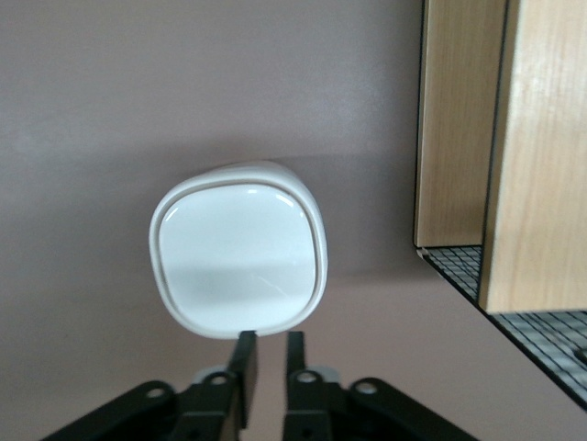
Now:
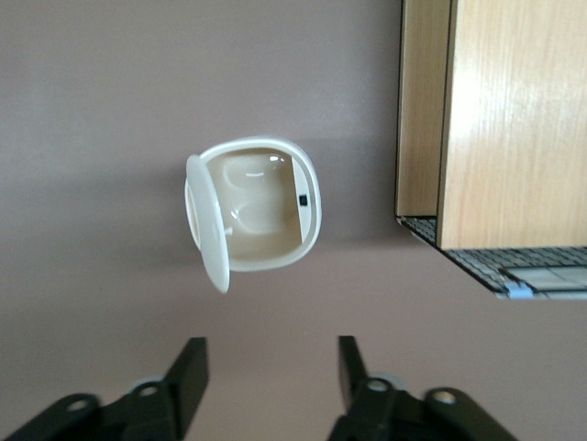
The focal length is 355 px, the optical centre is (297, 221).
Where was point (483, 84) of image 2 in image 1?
[553, 98]
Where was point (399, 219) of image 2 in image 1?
[419, 251]
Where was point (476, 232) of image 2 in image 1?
[533, 292]
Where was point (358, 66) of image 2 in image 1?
[368, 66]
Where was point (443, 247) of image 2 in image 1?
[489, 311]
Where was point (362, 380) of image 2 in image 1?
on the gripper
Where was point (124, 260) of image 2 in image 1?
[91, 302]
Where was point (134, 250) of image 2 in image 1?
[102, 290]
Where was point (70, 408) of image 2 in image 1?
on the gripper
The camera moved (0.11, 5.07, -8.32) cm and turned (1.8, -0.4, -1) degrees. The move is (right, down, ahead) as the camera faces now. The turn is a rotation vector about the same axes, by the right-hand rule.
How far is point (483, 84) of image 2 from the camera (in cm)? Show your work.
In image 1: (553, 98)
Lens distortion: small
Without the rotation = (553, 98) rotated by (-1.8, 0.4, 1) degrees = (556, 114)
Disparity in x = 556 - 483 = 73 px
Pixels from centre = 556 - 297 = 259 px
Depth = (focal length · move right - pixels from centre · move ahead) / disparity = (355 · 0.11 - 259 · (-8.32)) / 73 = (39.05 - (-2154.88)) / 73 = 2193.93 / 73 = 30.1 cm
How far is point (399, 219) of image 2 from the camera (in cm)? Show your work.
In image 1: (419, 251)
Lens distortion: small
Without the rotation = (419, 251) rotated by (-1.8, 0.4, 1) degrees = (422, 265)
Disparity in y = 265 - 219 = 46 px
Pixels from centre = 265 - 221 = 44 px
Depth = (focal length · move down - pixels from centre · move ahead) / disparity = (355 · 5.07 - 44 · (-8.32)) / 46 = (1799.85 - (-366.08)) / 46 = 2165.93 / 46 = 47.1 cm
